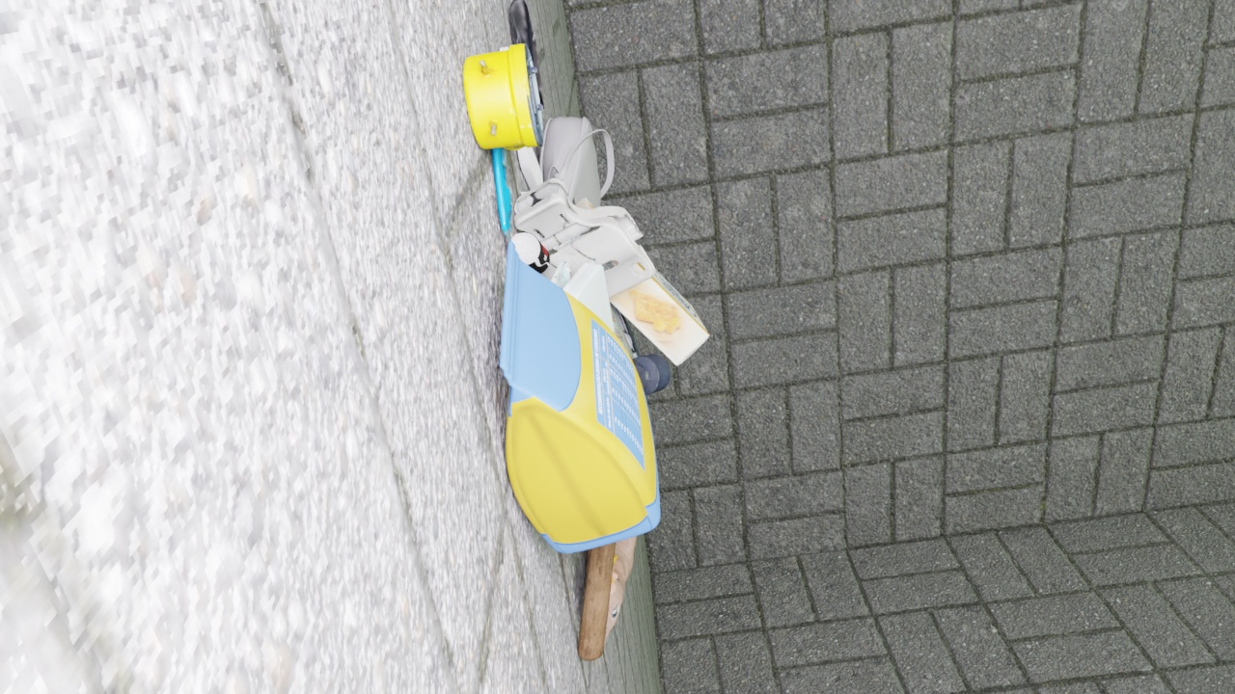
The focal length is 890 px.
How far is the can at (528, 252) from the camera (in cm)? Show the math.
Opposite edges: (516, 233), (546, 270)
Physical size ≈ 4.5 cm
Apparent size = √((546 - 516)² + (270 - 233)²) = 48 px
Distance from the camera = focal length × physical size / apparent size = 890 × 4.5 / 48 = 83.4 cm
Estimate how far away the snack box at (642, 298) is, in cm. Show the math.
Opposite edges: (577, 204), (690, 356)
Physical size ≈ 22.8 cm
Apparent size = √((690 - 577)² + (356 - 204)²) = 189 px
Distance from the camera = focal length × physical size / apparent size = 890 × 22.8 / 189 = 107.4 cm
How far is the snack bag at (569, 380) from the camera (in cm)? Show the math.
Opposite edges: (514, 246), (556, 550)
Physical size ≈ 24.3 cm
Apparent size = √((556 - 514)² + (550 - 246)²) = 307 px
Distance from the camera = focal length × physical size / apparent size = 890 × 24.3 / 307 = 70.4 cm
